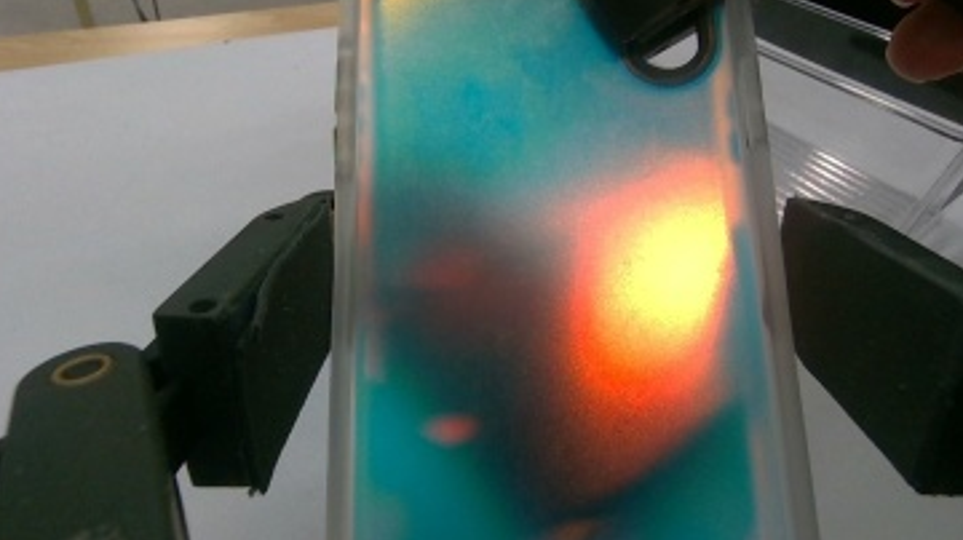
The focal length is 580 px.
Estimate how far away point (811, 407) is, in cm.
19.6
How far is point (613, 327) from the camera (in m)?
0.085
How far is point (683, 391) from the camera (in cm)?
8.2
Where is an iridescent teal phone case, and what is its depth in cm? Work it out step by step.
Pixel: (568, 405)
Edges: (338, 225), (774, 225)
Apparent span = 774 − 338 = 436 px
Real span ≈ 6.6 cm
Depth = focal length × real span / apparent span = 580 × 6.6 / 436 = 8.8 cm
